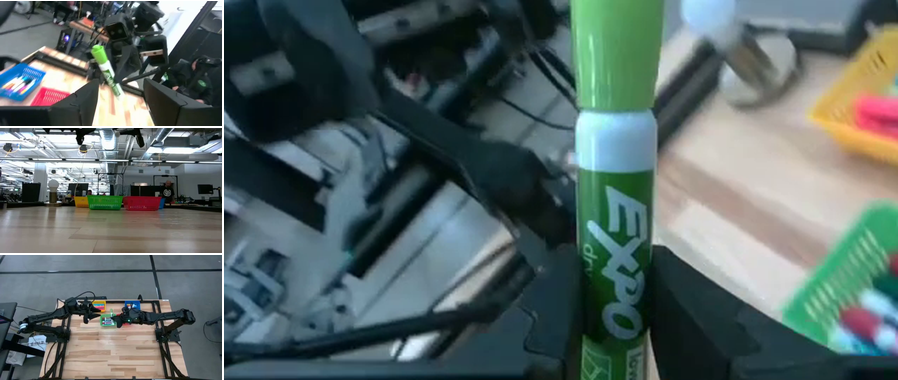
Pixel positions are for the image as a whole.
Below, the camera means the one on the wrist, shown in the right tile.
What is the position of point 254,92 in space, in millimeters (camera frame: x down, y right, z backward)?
(-42, -131, -196)

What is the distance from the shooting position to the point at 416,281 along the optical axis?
2.76 metres

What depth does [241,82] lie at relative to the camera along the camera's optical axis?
0.19 metres

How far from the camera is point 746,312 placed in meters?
0.07

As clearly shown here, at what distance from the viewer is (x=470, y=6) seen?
0.693 feet

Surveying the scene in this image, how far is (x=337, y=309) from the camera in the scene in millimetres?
3105

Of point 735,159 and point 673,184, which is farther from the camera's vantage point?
point 673,184

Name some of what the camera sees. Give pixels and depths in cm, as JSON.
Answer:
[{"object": "green marker", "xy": [614, 195], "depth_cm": 8.6}]

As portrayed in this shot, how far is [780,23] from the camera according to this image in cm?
55.8

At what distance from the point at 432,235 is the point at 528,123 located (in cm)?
95.5

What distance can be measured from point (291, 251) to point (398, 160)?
3.22 m

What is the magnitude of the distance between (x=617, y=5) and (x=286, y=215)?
14.170 feet

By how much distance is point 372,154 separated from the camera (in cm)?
119.2

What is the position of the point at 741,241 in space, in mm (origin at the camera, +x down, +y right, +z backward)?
(49, 176, -440)

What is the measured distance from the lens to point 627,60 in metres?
0.08

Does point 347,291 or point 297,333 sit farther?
point 347,291

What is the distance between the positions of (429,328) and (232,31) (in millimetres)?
455

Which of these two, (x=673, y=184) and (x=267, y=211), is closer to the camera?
(x=673, y=184)
